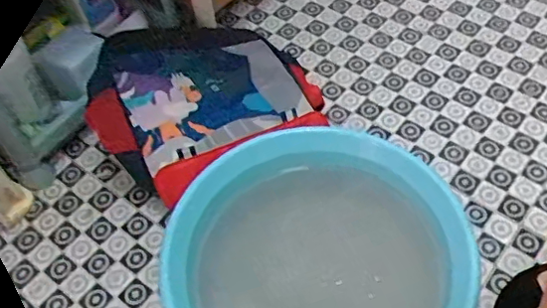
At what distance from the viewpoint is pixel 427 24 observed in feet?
3.520

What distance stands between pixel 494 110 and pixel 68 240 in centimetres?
68.5

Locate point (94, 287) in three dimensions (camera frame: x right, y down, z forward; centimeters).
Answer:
(-24.5, 18.3, 80.1)

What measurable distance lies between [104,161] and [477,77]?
62.8cm

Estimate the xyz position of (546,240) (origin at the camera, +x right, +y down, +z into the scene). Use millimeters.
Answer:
(368, 117, 789)

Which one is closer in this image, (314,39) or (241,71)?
(241,71)

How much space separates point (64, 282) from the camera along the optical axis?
2.643 feet

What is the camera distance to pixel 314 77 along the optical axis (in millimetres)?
1003

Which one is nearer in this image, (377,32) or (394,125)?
(394,125)

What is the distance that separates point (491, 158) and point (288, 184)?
32.1cm

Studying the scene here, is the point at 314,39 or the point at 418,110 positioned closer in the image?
the point at 418,110

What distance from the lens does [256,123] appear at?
2.757ft

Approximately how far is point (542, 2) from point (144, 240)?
0.835m

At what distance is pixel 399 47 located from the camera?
104.7 cm

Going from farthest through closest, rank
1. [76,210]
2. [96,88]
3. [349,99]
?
[349,99] > [76,210] > [96,88]

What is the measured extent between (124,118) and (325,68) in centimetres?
38.2

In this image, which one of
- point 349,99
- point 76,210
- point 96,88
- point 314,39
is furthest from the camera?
point 314,39

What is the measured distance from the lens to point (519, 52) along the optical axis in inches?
39.87

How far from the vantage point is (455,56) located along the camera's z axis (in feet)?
3.350

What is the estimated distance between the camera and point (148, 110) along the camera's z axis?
80.1 cm

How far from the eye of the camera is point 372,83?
0.988 metres

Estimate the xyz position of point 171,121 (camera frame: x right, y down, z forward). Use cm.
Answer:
(-14.0, -4.4, 80.5)

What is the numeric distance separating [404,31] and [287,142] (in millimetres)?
430
